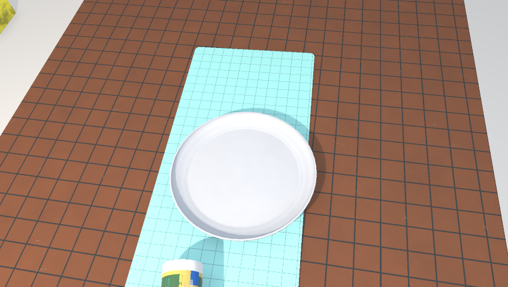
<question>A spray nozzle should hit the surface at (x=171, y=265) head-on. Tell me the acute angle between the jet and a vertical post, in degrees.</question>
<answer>~21°.</answer>
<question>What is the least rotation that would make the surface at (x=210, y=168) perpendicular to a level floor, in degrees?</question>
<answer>~90°.</answer>
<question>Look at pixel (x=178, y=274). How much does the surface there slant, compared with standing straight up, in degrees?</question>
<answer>~89°.</answer>
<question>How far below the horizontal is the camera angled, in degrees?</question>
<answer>~57°.</answer>
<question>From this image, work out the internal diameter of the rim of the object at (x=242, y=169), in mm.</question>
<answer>~247 millimetres.</answer>
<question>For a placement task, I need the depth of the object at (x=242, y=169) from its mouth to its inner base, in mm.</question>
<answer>~16 millimetres.</answer>
